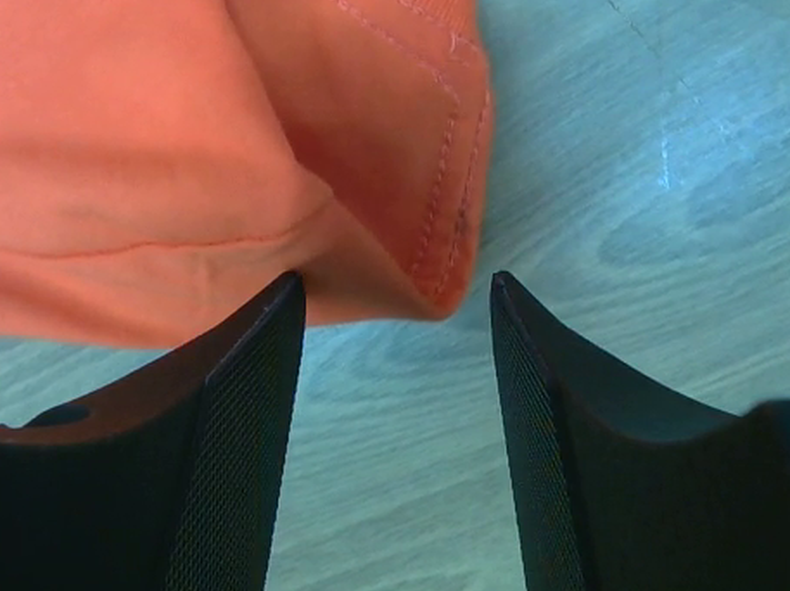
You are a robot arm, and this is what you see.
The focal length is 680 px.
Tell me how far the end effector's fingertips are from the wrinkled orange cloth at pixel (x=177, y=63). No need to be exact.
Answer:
69 millimetres
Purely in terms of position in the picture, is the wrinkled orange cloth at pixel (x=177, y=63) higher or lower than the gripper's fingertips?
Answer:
higher
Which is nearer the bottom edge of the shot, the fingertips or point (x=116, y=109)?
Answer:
the fingertips
